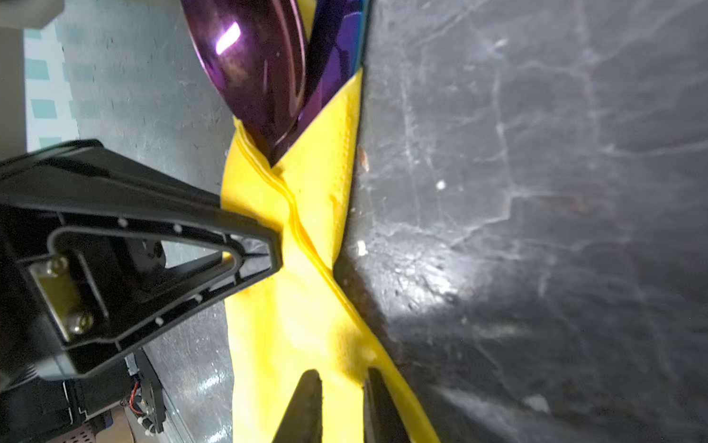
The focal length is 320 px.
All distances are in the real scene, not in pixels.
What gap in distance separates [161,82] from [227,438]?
0.736ft

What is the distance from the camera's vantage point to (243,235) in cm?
10.4

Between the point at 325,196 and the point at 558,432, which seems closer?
the point at 558,432

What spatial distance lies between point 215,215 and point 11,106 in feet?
0.26

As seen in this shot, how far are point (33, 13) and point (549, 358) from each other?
6.43 inches

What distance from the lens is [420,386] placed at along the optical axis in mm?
90

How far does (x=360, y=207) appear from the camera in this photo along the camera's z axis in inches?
3.67

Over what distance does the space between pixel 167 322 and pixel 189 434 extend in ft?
0.87

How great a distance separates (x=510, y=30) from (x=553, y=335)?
5.5 cm

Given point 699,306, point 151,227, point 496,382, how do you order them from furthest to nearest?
point 151,227 → point 496,382 → point 699,306

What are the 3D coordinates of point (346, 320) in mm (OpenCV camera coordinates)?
(-3, 28, 98)

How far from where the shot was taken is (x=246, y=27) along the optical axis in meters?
0.08

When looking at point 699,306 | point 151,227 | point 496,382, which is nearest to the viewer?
point 699,306

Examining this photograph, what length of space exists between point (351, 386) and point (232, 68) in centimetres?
9.7

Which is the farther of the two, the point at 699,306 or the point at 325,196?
the point at 325,196

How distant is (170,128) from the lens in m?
0.19

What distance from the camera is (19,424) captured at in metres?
0.31

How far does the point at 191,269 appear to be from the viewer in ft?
0.41

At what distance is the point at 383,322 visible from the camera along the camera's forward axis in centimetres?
9.6

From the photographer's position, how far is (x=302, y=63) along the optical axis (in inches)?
3.27

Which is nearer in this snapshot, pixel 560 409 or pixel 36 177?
pixel 560 409

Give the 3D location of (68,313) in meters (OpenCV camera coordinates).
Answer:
(-0.093, 0.028, 0.100)

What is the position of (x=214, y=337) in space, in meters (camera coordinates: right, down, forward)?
(-0.091, 0.070, 0.203)
